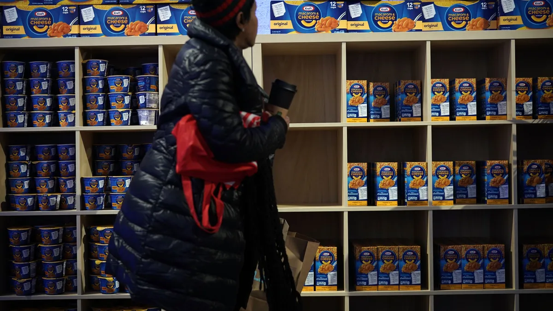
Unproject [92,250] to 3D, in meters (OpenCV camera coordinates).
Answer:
(-1.06, 0.55, 2.70)

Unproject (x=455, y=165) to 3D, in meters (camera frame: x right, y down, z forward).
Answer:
(1.03, 0.06, 2.69)

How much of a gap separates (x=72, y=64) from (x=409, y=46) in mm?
1999

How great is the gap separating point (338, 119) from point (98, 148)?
1.44 m

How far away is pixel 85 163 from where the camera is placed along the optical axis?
2736 mm

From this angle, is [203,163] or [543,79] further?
[543,79]

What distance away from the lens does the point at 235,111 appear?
1.25 meters

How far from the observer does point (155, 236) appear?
124cm

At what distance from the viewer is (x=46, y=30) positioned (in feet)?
8.93

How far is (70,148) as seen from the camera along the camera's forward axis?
2.71m

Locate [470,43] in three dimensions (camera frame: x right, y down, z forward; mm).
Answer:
(1139, -661, 2754)

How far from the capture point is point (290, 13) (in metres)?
2.68

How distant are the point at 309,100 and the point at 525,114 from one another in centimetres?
127

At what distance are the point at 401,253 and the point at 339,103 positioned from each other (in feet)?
3.08

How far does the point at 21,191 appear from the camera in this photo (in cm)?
267

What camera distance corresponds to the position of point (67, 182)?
269 centimetres

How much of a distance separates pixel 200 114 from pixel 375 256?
5.86ft

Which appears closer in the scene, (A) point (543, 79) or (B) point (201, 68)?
(B) point (201, 68)

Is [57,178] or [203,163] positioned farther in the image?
[57,178]

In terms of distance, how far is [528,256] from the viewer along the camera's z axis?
2652 mm

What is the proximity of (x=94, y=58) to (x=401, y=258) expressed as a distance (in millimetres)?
2220
